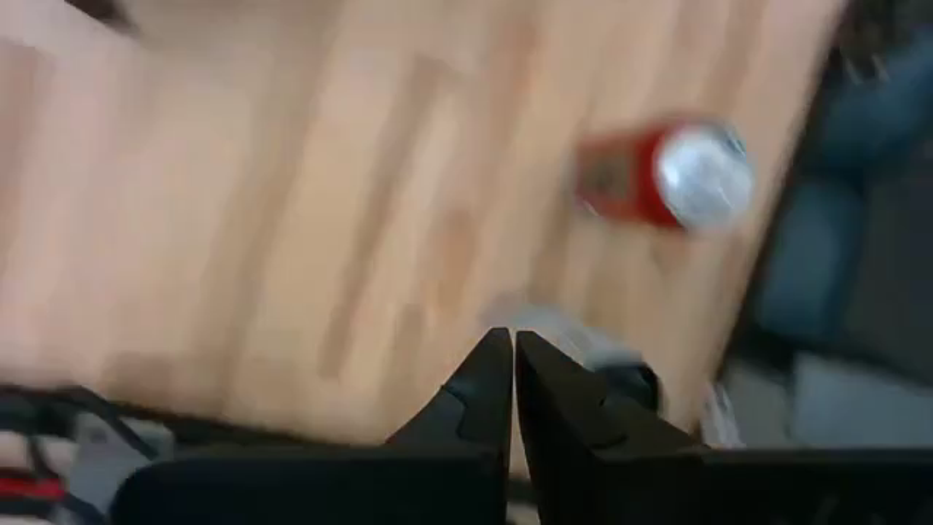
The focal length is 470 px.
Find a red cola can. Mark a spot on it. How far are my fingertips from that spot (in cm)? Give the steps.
Where the fingertips would meet: pixel (514, 349), depth ≈ 11.0 cm
Red cola can: pixel (665, 175), depth ≈ 23.9 cm
Forward = object depth - fingertip depth = 23.9 - 11.0 = 12.9 cm
Right of the fingertips ≈ 8.9 cm
Down from the fingertips ≈ -6.5 cm
Distance = sqrt(forward^2 + right^2 + down^2) = sqrt(12.9^2 + 8.9^2 + (-6.5)^2) = 17.0 cm
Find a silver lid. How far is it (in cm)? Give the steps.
Position in the image: (704, 174)
Edge pixels: (704, 124), (704, 226)
Size in pixels = 226 - 124 = 102 px
Real size ≈ 5.2 cm
Depth = focal length * real size / size in pixels = 470 * 5.2 / 102 = 24.0 cm
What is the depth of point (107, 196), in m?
0.289
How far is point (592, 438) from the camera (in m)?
0.060
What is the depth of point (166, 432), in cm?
29.4
